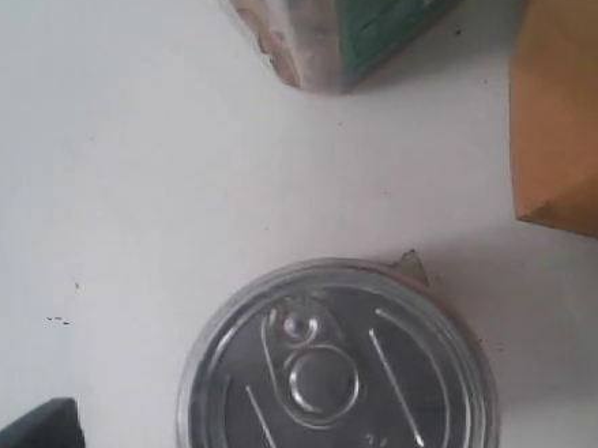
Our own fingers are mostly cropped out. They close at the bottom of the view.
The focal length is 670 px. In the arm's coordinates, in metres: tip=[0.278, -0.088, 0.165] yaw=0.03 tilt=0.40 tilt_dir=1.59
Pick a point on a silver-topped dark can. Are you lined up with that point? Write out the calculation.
Silver-topped dark can: pixel (337, 422)
Where the gripper would land: (341, 410)
Gap right in the image ≈ -0.001 m
Gap up in the image ≈ -0.003 m
Image right, in the arm's axes = (cos(yaw), sin(yaw)) = (cos(0.03), sin(0.03)) = (1.000, 0.030)
Image up, in the arm's axes = (-sin(yaw), cos(yaw)) = (-0.030, 1.000)
Move = gap right × image right + gap up × image up = -0.001 × (1.000, 0.030) + (-0.003) × (-0.030, 1.000) = (-0.001, -0.003) m
Target = tip + move = (0.278, -0.088) + (-0.001, -0.003) = (0.277, -0.091) m
Length of the move = √((-0.001)² + (-0.003)²) = 0.003 m
Lined up (within 0.02 m)? 0.003 < 0.02, so yes
